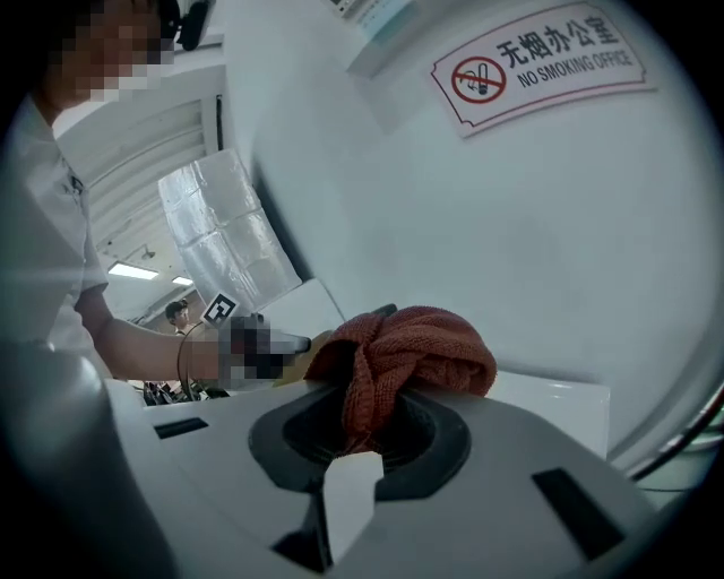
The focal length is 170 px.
range offset point (286, 309) behind the cloth at (408, 348) - 491 millimetres
further back: point (453, 225) or point (289, 208) - point (289, 208)
sensor-to-point (337, 150) distance - 301 millimetres
Euclidean the cloth at (408, 348)–point (286, 309) - 571 millimetres
point (372, 166) distance from point (289, 208) - 402 millimetres
